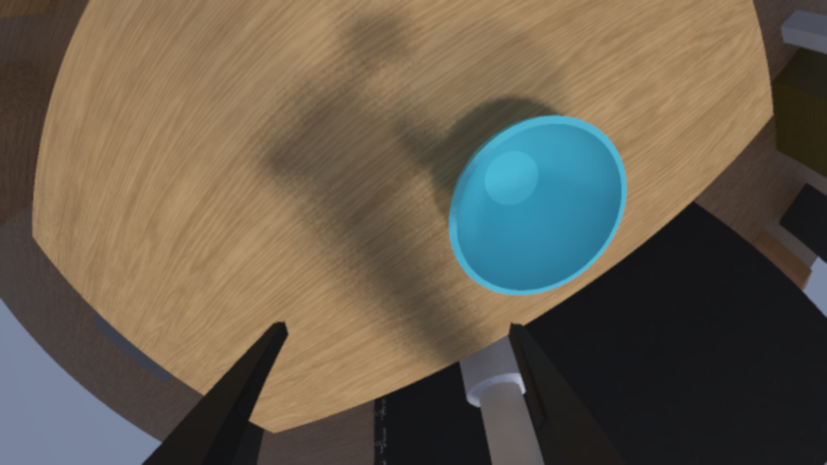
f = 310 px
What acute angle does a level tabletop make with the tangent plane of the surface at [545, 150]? Approx. 55°.
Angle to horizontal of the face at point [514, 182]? Approx. 0°.
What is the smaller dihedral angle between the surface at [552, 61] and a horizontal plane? Approx. 0°.
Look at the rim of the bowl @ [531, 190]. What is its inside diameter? Approx. 4.6 inches.
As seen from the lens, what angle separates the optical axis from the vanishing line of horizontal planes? Approx. 60°.
